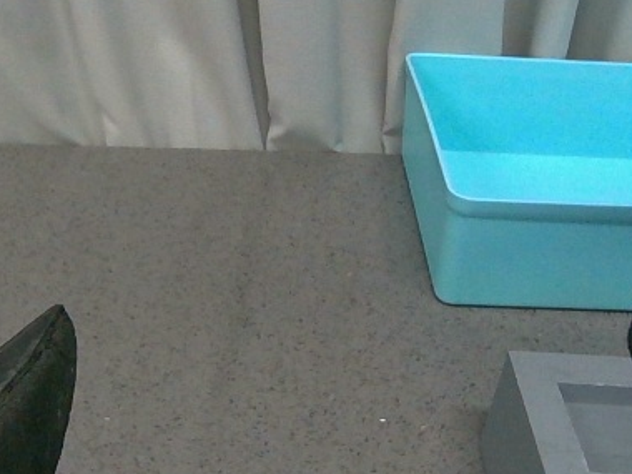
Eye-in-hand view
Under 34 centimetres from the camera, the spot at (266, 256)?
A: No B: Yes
A: No
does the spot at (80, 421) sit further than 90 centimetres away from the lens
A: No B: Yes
A: No
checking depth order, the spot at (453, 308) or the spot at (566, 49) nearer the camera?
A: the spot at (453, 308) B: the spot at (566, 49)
A: the spot at (453, 308)
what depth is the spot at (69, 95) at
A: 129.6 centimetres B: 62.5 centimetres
B: 62.5 centimetres
